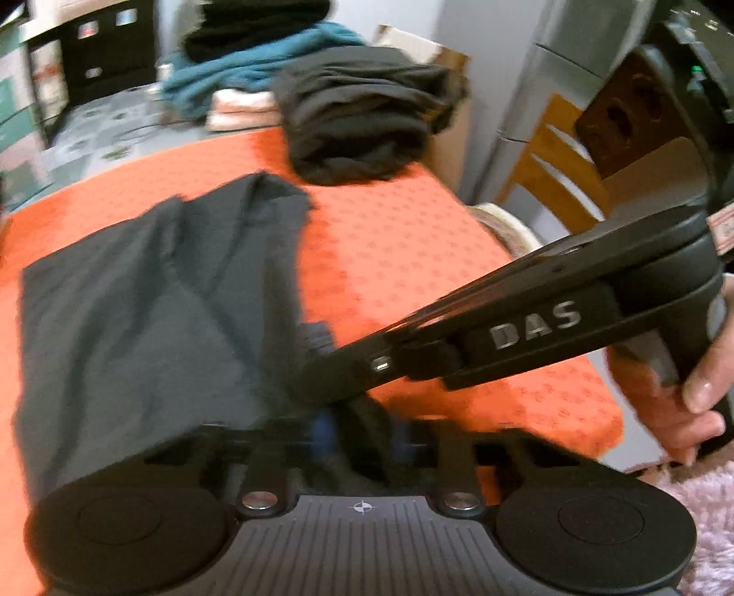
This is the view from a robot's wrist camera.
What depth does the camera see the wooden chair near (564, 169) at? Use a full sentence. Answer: The camera sees the wooden chair near (564, 169) at a depth of 0.788 m.
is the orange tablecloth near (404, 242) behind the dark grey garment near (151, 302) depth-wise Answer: yes
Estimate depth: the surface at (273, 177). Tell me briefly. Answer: The scene depth at the surface at (273, 177) is 0.346 m.
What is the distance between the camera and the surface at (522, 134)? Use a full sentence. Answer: The range from the camera to the surface at (522, 134) is 0.999 m.
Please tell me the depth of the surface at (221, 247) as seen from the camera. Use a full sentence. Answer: From where the picture was taken, the surface at (221, 247) is about 0.310 m away.
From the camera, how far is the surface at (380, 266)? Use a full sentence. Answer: The surface at (380, 266) lies at roughly 0.336 m from the camera.
